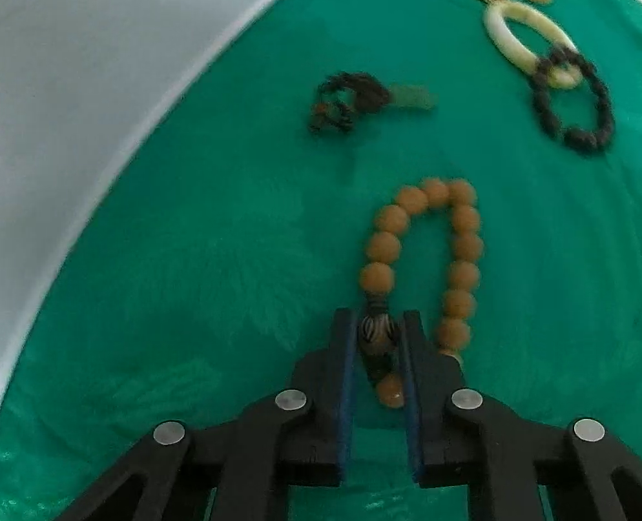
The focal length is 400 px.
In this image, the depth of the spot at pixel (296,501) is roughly 10.3 cm.
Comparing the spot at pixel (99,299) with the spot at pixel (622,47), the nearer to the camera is the spot at pixel (99,299).
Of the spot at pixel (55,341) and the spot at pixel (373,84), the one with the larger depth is the spot at pixel (373,84).
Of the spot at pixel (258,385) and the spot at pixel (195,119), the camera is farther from the spot at pixel (195,119).
